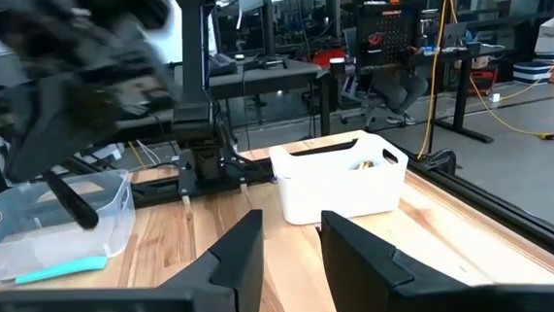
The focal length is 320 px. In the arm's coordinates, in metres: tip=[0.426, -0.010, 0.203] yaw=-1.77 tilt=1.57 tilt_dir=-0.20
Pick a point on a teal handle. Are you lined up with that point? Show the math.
Teal handle: at (92, 263)
Going straight down, the gripper lands: below the image
Gap right in the image ≈ -0.266 m
Gap up in the image ≈ 0.250 m
Image right, in the arm's axes = (cos(yaw), sin(yaw)) = (cos(-1.77), sin(-1.77)) = (-0.198, -0.980)
Image up, in the arm's axes = (-sin(yaw), cos(yaw)) = (0.980, -0.198)
Move = gap right · image right + gap up · image up = -0.266 · (-0.198, -0.980) + 0.250 · (0.980, -0.198) = (0.298, 0.211) m
New position = tip + move = (0.426, -0.010) + (0.298, 0.211) = (0.724, 0.201) m
Distance to move = √(0.298² + 0.211²) = 0.365 m
Lined up (within 0.02 m)? 0.365 ≥ 0.02, so no
